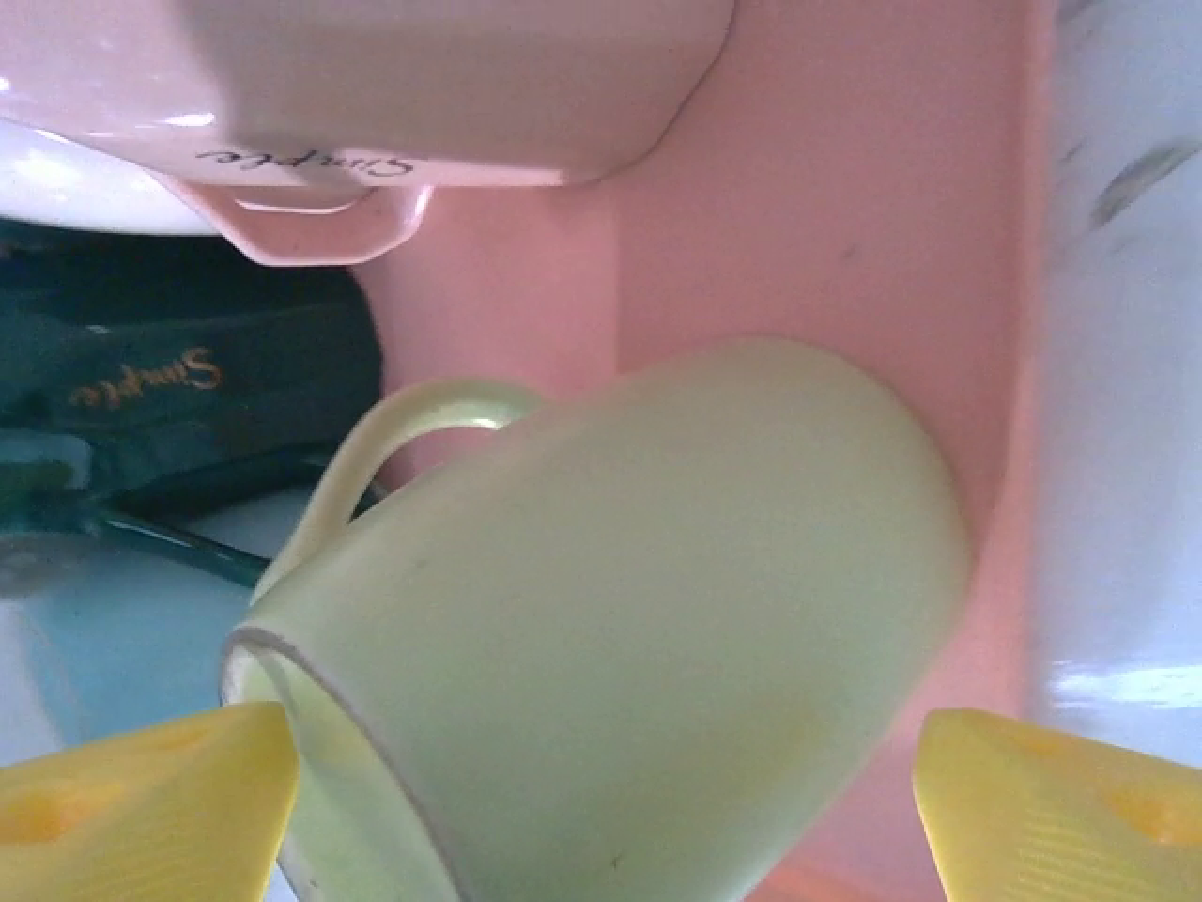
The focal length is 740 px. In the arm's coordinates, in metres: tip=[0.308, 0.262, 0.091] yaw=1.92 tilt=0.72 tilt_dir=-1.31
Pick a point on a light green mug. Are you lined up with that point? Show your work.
Light green mug: at (594, 662)
Spot straight below the gripper: (605, 742)
Offset right in the picture: about 0.005 m
Offset up in the picture: about 0.019 m
Picture right, in the arm's axes = (cos(yaw), sin(yaw)) = (cos(1.92), sin(1.92)) = (-0.342, 0.940)
Picture up, in the arm's axes = (-sin(yaw), cos(yaw)) = (-0.940, -0.342)
Move = offset right * picture right + offset up * picture up = 0.005 * (-0.342, 0.940) + 0.019 * (-0.940, -0.342) = (-0.020, -0.002) m
New position = tip + move = (0.308, 0.262) + (-0.020, -0.002) = (0.288, 0.260) m
Distance to move = sqrt((-0.020)^2 + (-0.002)^2) = 0.02010 m
Lined up (within 0.02 m)? 0.02010 >= 0.02, so no
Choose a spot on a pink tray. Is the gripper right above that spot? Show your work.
Pink tray: at (840, 192)
Spot straight below the gripper: (605, 742)
Offset right in the picture: about -0.011 m, after correcting for the viewing angle (in raw pixels, the point is right of the landing spot)
Offset up in the picture: about 0.064 m
Picture right, in the arm's axes = (cos(yaw), sin(yaw)) = (cos(1.92), sin(1.92)) = (-0.342, 0.940)
Picture up, in the arm's axes = (-sin(yaw), cos(yaw)) = (-0.940, -0.342)
Move = offset right * picture right + offset up * picture up = -0.011 * (-0.342, 0.940) + 0.064 * (-0.940, -0.342) = (-0.056, -0.032) m
New position = tip + move = (0.308, 0.262) + (-0.056, -0.032) = (0.252, 0.230) m
Distance to move = sqrt((-0.056)^2 + (-0.032)^2) = 0.064 m
Lined up (within 0.02 m)? 0.064 >= 0.02, so no
